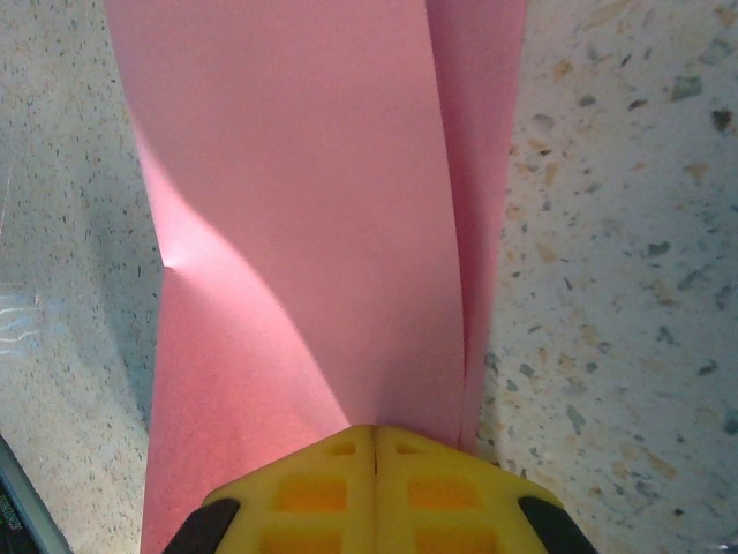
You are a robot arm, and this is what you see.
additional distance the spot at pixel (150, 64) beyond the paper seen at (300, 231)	29mm
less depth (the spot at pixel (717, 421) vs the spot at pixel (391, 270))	The spot at pixel (717, 421)
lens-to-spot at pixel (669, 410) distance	61mm
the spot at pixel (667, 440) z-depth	61mm
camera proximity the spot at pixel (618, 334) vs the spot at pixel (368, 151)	The spot at pixel (618, 334)
